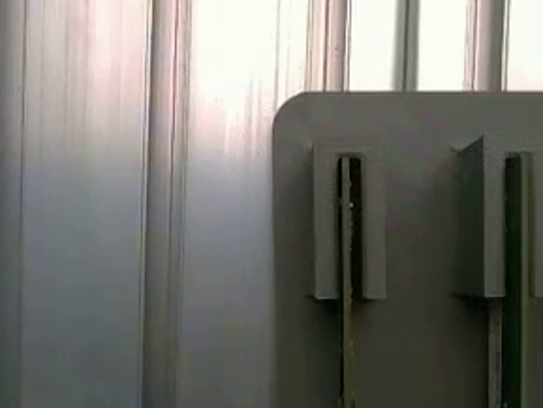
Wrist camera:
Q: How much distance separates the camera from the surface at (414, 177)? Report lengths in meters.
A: 0.180 m
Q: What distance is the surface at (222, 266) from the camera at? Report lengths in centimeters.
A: 18.6 cm
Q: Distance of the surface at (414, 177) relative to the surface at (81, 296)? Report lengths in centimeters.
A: 8.7 cm
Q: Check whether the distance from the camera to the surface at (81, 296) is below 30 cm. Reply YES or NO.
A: YES
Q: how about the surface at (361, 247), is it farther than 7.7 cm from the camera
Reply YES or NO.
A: YES
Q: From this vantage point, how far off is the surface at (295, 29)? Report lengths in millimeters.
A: 192 mm
